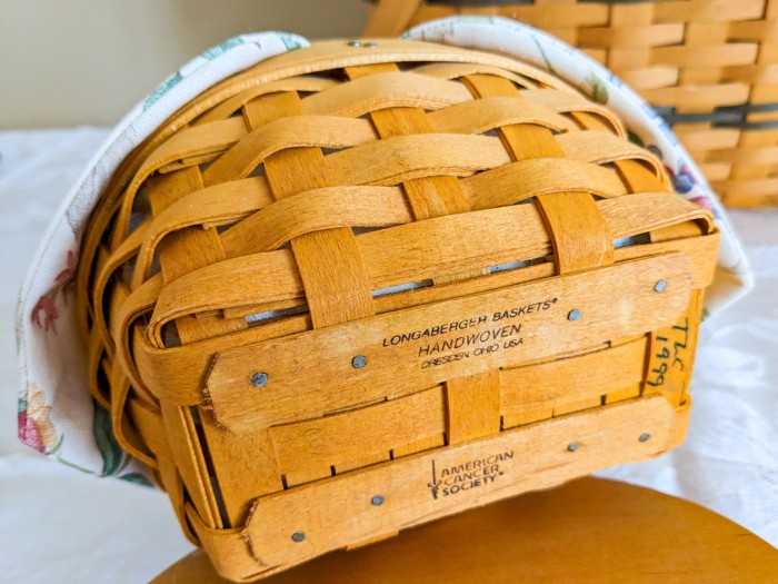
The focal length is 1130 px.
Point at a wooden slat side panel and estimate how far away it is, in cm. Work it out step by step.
Position in the image: (448, 347)
Edge pixels: (211, 397), (688, 284)
Size in the image = √((688 - 211)² + (397 - 284)²) = 490 px
True size ≈ 13.8 cm
Depth = focal length × true size / size in the image = 1130 × 13.8 / 490 = 31.8 cm
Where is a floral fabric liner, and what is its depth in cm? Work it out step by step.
Position in the image: (55, 256)
Edge pixels: (16, 323), (621, 83)
Size in the image = √((621 - 16)² + (323 - 83)²) = 651 px
True size ≈ 21.9 cm
Depth = focal length × true size / size in the image = 1130 × 21.9 / 651 = 38.0 cm
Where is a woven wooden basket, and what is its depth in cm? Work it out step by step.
Position in the image: (388, 298)
Edge pixels: (90, 347), (717, 245)
Size in the image = √((717 - 90)² + (347 - 245)²) = 635 px
True size ≈ 18.6 cm
Depth = focal length × true size / size in the image = 1130 × 18.6 / 635 = 33.1 cm
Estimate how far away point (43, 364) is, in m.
0.371
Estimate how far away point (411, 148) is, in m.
0.333
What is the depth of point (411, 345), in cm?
31.4
